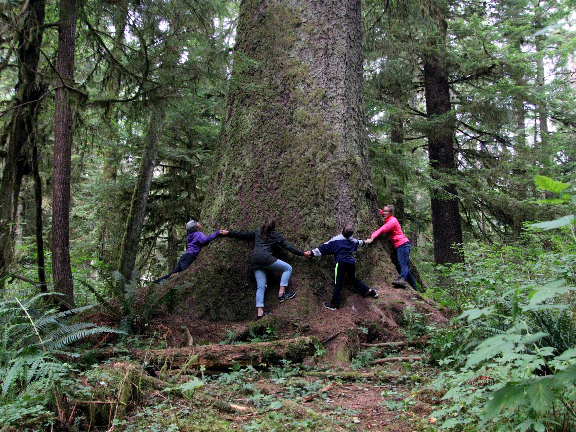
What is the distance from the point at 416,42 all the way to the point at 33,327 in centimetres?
1302

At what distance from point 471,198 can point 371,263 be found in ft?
24.6

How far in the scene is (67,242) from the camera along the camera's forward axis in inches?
241

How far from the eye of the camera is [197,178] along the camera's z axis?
1219cm

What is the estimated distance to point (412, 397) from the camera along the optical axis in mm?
3411

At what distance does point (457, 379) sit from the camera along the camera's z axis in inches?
109

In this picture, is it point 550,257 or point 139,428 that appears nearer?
point 139,428

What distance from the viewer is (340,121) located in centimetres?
667

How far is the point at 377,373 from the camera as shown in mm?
4256

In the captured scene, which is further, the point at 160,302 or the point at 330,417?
the point at 160,302

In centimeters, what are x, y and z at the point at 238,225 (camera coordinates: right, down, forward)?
(-79, 15, 632)

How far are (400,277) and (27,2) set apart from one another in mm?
6845

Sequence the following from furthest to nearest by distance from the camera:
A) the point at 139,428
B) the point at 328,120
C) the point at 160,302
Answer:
the point at 328,120 > the point at 160,302 > the point at 139,428

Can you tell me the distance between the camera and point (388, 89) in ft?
46.1

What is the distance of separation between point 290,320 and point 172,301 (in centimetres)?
161

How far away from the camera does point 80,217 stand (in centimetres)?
1598

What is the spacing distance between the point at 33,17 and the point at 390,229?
6.58 m

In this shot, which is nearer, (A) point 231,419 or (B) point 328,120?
(A) point 231,419

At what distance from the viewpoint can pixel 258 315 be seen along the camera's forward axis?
5685mm

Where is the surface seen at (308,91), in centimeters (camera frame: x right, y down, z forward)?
(35, -209, 674)

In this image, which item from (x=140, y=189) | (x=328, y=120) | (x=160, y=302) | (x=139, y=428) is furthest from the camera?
(x=140, y=189)

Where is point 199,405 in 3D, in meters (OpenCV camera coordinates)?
(-0.70, 1.50, 3.17)

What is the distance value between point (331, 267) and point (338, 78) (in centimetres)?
323
